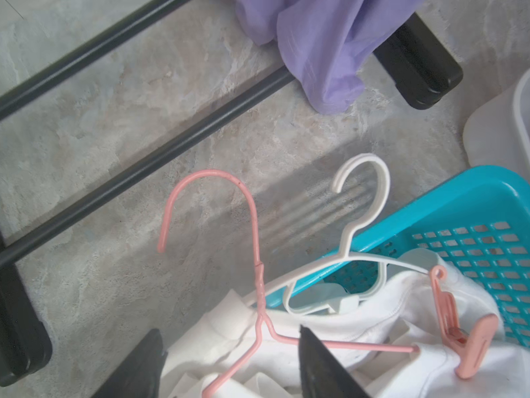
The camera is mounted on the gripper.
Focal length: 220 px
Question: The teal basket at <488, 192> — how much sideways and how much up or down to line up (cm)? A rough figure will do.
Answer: right 20 cm; up 2 cm

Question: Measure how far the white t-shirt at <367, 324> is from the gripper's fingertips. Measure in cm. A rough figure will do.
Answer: 13 cm

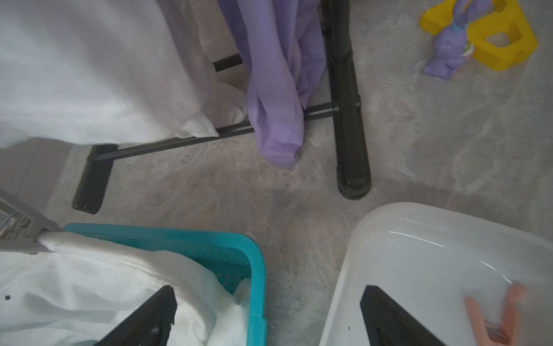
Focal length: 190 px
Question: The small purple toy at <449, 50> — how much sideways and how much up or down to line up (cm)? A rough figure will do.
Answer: right 21 cm; up 12 cm

